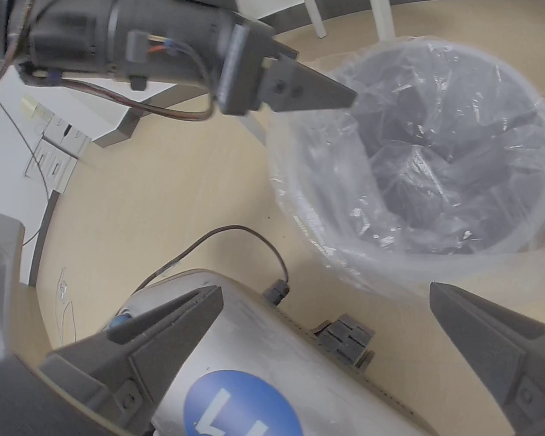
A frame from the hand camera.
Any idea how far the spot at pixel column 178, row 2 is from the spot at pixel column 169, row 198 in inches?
27.3
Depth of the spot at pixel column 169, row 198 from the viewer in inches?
28.3
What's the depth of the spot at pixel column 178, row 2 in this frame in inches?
3.3
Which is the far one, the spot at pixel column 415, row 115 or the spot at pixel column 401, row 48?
spot at pixel column 415, row 115
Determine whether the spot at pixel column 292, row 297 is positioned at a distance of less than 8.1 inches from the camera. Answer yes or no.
No
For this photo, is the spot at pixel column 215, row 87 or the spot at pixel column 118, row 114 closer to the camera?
spot at pixel column 215, row 87
